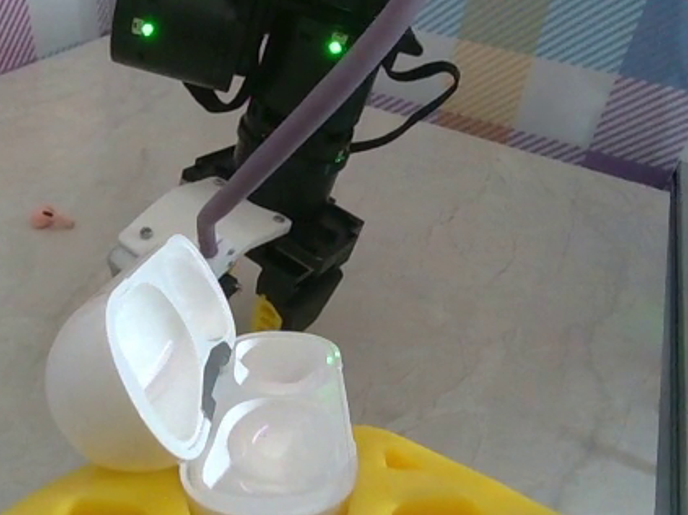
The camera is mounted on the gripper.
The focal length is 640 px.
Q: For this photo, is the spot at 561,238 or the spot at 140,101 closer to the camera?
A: the spot at 561,238
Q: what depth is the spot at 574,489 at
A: 362 millimetres
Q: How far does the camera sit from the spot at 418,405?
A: 391 millimetres
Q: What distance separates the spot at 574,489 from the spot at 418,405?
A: 92 millimetres
